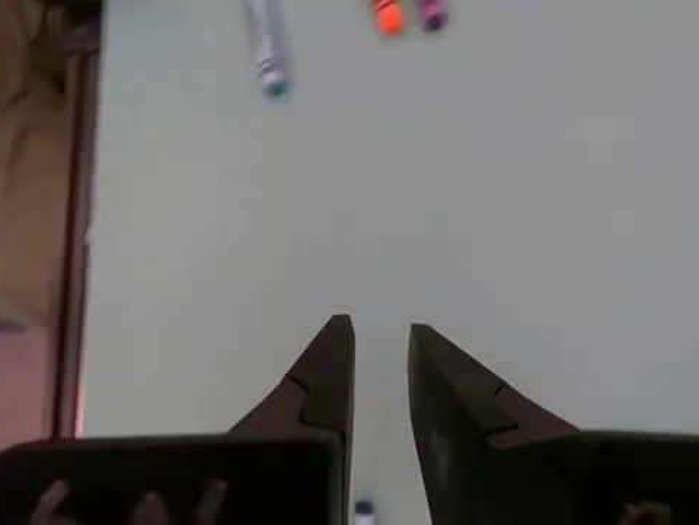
From where the picture was taken, the spot at pixel column 313, row 72 is about 19.4 centimetres away.
The spot at pixel column 573, row 309 appears at a camera distance of 16.8 centimetres.
The spot at pixel column 187, row 398 and the spot at pixel column 573, row 309 sit about 15.3 centimetres from each other.
Measured from the camera, the spot at pixel column 206, row 229 is 19.5 centimetres away.
In this image, the depth of the spot at pixel column 310, row 64 is roughly 19.4 centimetres.
From where the picture was taken, the spot at pixel column 201, row 251 is about 19.5 centimetres away.
